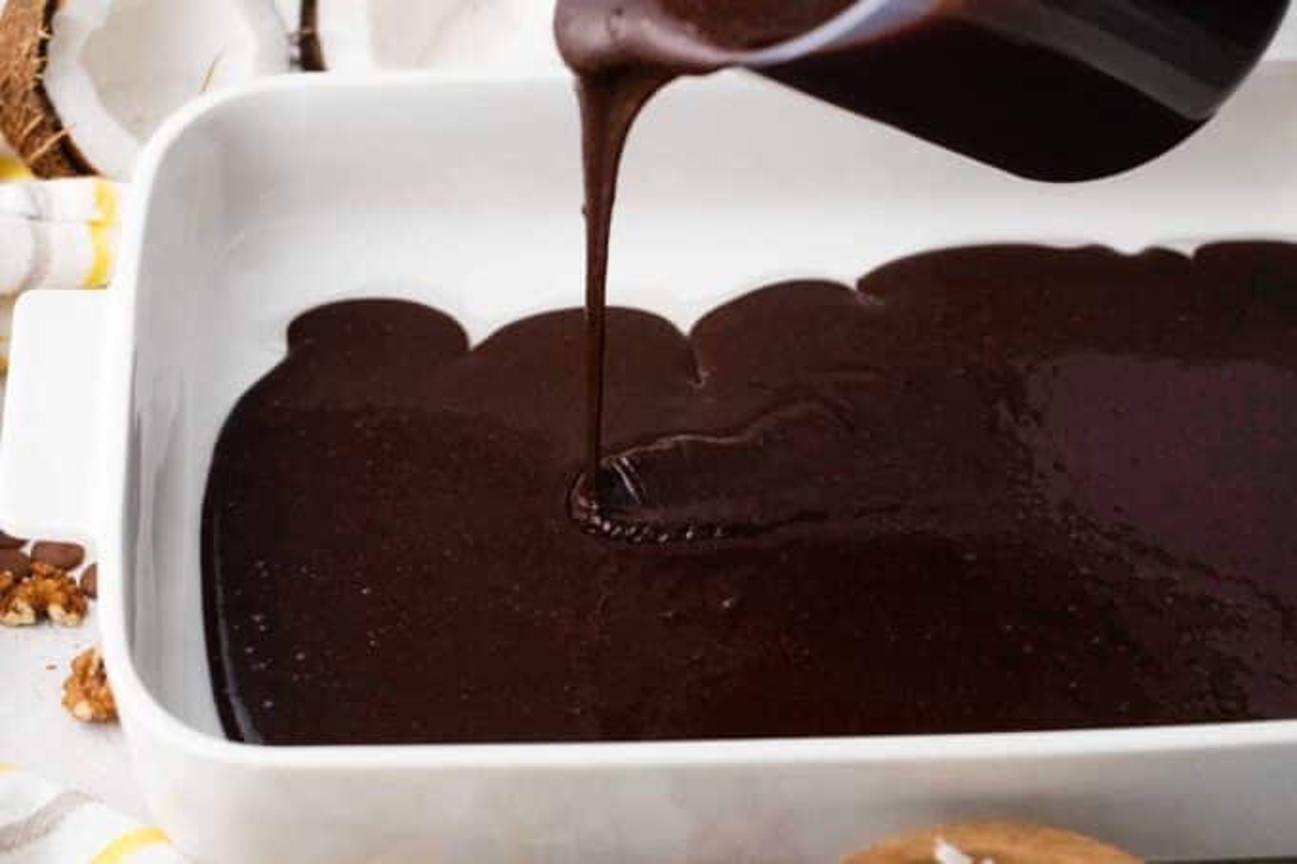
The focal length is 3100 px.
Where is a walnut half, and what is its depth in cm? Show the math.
Pixel: (88, 689)
Edge pixels: (82, 651), (94, 721)
Apparent span = √((94 - 82)² + (721 - 651)²) = 71 px
True span ≈ 2.4 cm
Depth = focal length · true span / apparent span = 3100 · 2.4 / 71 = 104.8 cm
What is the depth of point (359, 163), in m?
1.16
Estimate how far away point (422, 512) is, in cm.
105.5
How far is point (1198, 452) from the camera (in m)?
1.09
